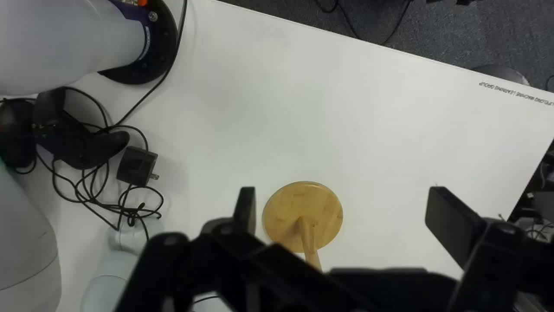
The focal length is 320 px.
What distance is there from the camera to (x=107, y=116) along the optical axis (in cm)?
56.4

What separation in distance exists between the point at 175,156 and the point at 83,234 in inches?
10.20

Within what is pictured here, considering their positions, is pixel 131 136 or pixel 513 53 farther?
pixel 513 53

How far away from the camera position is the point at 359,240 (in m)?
0.690

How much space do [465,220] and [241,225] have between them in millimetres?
88

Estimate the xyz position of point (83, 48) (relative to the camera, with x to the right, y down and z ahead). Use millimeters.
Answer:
(-188, -104, 307)

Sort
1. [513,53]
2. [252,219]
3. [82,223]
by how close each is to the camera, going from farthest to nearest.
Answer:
1. [513,53]
2. [82,223]
3. [252,219]

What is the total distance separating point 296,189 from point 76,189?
41.2 centimetres

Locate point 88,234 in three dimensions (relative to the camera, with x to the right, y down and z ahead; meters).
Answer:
(-0.386, 0.158, 0.645)

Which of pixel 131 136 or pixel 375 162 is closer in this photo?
pixel 131 136

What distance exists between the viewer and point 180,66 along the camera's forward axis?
54.3 cm

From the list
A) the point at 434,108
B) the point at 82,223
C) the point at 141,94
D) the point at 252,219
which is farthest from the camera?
the point at 82,223

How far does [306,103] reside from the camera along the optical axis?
1.898 ft

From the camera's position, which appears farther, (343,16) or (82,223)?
(343,16)

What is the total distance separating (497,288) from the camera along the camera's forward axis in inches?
3.14

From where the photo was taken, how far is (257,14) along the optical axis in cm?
52.4

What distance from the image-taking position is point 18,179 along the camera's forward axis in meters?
0.593

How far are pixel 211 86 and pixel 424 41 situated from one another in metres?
1.110

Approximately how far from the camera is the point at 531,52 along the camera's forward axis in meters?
1.361

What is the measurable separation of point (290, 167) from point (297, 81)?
0.164 metres

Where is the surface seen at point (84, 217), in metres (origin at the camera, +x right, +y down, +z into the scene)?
(-0.384, 0.120, 0.630)

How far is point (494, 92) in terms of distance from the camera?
0.595 metres

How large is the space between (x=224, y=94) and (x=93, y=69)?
9.35 inches
